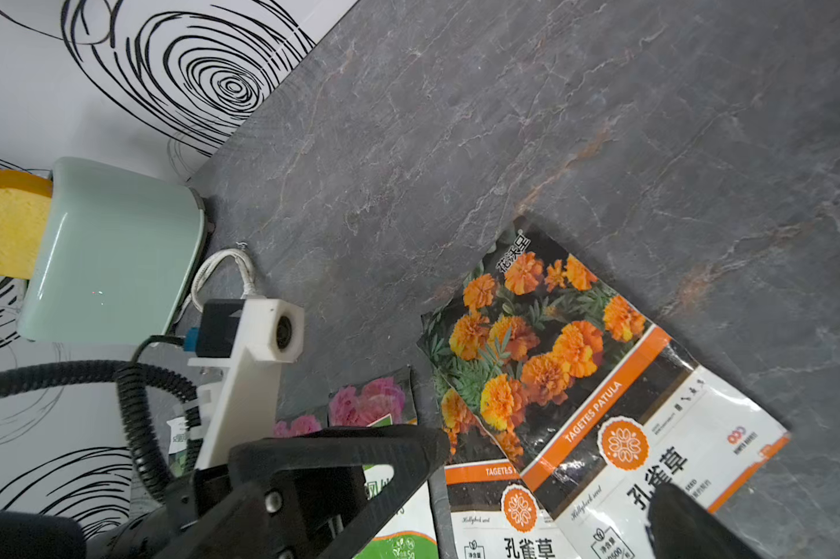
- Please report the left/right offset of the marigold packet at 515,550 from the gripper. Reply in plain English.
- 3.3 cm to the right to line up with the marigold packet at 515,550.
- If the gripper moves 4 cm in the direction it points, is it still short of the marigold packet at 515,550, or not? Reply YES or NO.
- YES
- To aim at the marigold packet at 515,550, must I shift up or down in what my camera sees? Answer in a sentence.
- The answer is down.
